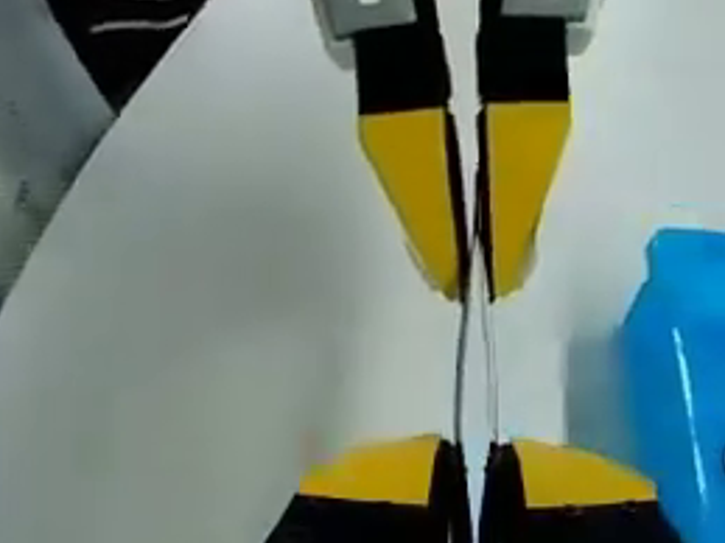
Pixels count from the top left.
Depth reading at pixel x=23, y=410? A rough figure will do. Say it as you would aloud. Eight inches
Pixel x=572, y=51 vs pixel x=121, y=429: is the first one farther from the camera? No
quick q: pixel x=715, y=496 farther from cam than pixel x=309, y=256? No
Camera-to-pixel x=43, y=43 range? A rough figure will do. Say it as you would aloud. Eleven inches
Distance of pixel x=121, y=278 from the lens? A rough figure will do. Say it as you would aloud. Ten inches
